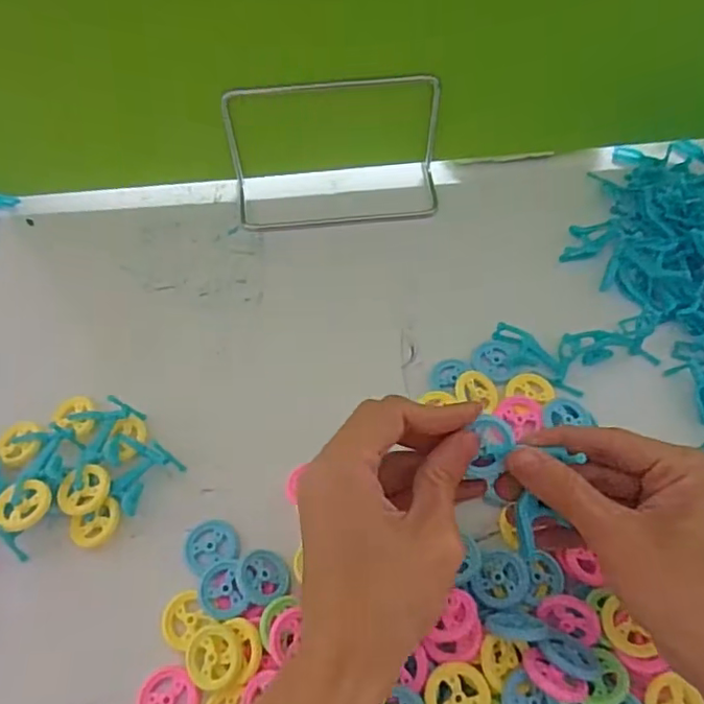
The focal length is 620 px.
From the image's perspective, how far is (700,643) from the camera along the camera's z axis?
235mm

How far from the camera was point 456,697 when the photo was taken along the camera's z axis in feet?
0.93

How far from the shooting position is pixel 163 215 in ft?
1.55

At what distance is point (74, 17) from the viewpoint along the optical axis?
0.41 meters

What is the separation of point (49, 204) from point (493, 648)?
438mm

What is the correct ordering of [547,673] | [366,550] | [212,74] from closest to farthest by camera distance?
[366,550] → [547,673] → [212,74]

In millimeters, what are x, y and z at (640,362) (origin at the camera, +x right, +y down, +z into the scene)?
(185, 7, 398)

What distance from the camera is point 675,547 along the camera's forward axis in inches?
9.69

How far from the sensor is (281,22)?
50.2 centimetres

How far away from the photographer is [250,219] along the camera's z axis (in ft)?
1.51

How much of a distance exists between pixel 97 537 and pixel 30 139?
0.904 ft

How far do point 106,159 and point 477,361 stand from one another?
12.14 inches

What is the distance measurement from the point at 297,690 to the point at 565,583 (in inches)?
6.37

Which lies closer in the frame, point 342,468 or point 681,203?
point 342,468

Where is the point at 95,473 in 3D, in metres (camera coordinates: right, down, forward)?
(-0.146, 0.069, 0.354)

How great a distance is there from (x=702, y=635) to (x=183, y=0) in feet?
1.64

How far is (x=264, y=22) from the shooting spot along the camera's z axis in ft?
1.63

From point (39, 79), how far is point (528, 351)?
37.0 centimetres

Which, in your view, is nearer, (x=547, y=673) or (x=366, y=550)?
(x=366, y=550)

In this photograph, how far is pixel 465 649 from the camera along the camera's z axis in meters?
0.29

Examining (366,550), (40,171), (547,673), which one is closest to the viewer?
(366,550)

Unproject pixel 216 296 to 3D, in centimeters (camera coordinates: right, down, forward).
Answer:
(-9.5, -3.9, 43.4)

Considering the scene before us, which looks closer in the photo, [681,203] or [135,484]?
[135,484]
